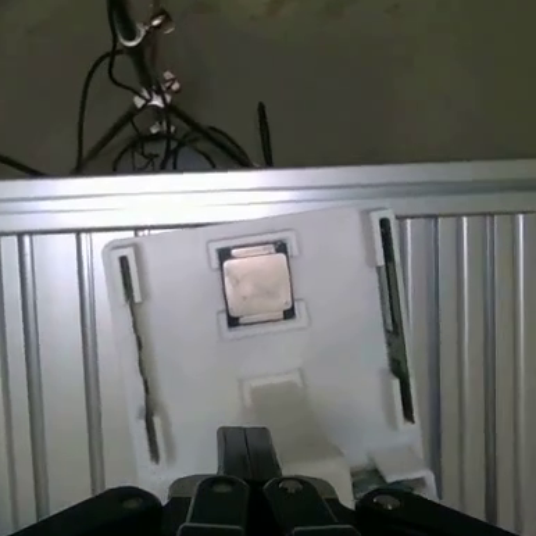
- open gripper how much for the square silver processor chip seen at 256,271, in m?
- 0.044 m.
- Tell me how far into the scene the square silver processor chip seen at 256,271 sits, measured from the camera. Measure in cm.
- 35.3 cm.
